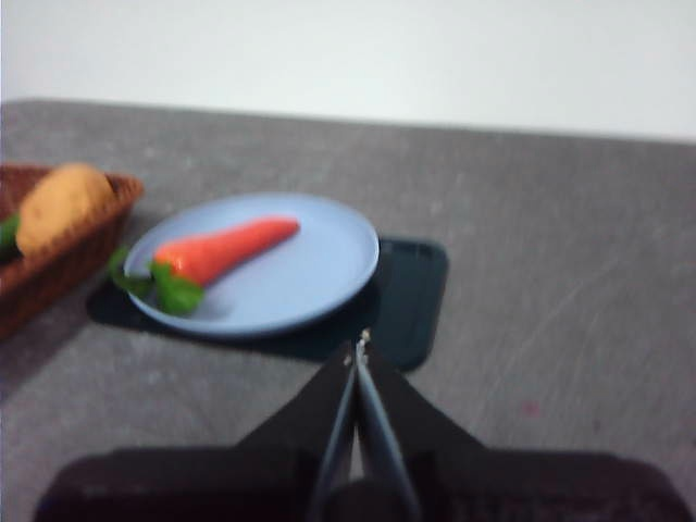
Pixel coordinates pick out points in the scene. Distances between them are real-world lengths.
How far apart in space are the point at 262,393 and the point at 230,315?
75mm

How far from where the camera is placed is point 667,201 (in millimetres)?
516

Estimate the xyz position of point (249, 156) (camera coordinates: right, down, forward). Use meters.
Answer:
(-0.142, -0.137, 0.649)

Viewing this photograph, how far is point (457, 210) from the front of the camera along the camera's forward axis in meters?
0.51

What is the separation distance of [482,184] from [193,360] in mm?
375

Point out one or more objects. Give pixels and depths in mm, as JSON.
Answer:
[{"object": "carrot", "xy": [223, 250], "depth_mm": 394}, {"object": "blue plate", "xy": [317, 277], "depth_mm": 402}]

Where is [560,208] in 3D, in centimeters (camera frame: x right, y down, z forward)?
(21.1, -5.3, 51.0)

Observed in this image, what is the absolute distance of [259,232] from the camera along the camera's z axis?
1.399 ft

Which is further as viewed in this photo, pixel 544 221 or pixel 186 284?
pixel 544 221

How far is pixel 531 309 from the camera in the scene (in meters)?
0.38

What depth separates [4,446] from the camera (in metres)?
0.28

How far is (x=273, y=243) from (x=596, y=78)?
50.6cm

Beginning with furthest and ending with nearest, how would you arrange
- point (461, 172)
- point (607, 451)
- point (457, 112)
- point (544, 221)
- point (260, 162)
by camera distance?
point (457, 112), point (260, 162), point (461, 172), point (544, 221), point (607, 451)

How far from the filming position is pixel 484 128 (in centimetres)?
71.9

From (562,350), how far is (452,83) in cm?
48.6

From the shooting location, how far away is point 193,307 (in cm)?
34.0

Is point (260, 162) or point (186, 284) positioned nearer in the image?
point (186, 284)

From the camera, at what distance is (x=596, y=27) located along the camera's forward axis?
0.63 metres
